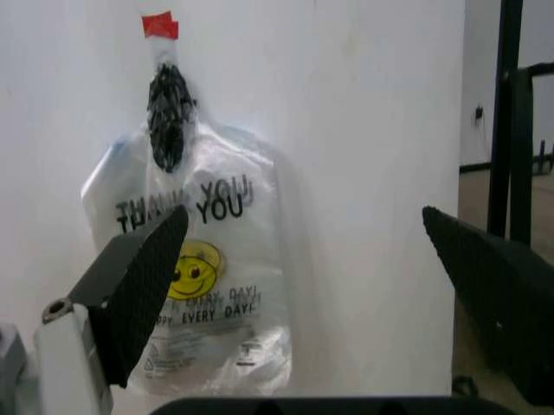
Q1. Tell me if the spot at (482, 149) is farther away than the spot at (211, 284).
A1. Yes.

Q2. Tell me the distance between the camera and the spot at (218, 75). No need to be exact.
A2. 48 cm.

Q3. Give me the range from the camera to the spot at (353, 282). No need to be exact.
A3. 55 cm.

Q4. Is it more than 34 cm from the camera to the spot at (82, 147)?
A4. Yes.

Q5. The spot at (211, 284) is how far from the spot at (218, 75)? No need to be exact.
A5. 27 cm.

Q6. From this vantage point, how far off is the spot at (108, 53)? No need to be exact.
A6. 48 cm.

